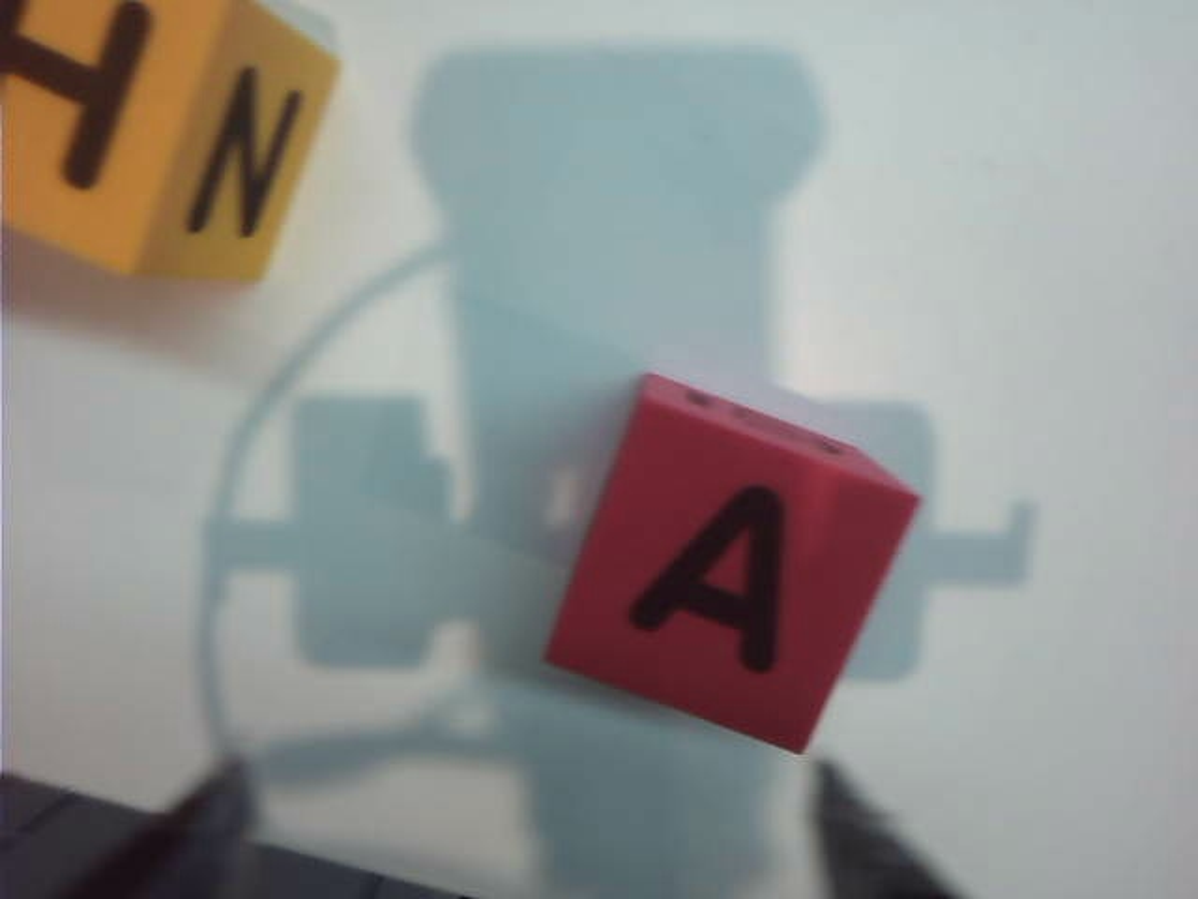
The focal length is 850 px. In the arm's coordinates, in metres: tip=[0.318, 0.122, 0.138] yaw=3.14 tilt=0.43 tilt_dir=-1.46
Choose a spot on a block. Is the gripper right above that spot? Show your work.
Block: pixel (745, 534)
Spot straight below the gripper: (581, 614)
Offset right in the image ~ 0.029 m
Offset up in the image ~ 0.016 m
Image right, in the arm's axes = (cos(yaw), sin(yaw)) = (cos(3.14), sin(3.14)) = (-1.000, 0.002)
Image up, in the arm's axes = (-sin(yaw), cos(yaw)) = (-0.002, -1.000)
Move = offset right * image right + offset up * image up = 0.029 * (-1.000, 0.002) + 0.016 * (-0.002, -1.000) = (-0.029, -0.016) m
Target = tip + move = (0.318, 0.122) + (-0.029, -0.016) = (0.289, 0.106) m
Distance to move = sqrt((-0.029)**2 + (-0.016)**2) = 0.033 m
Lined up (within 0.02 m)? 0.033 >= 0.02, so no
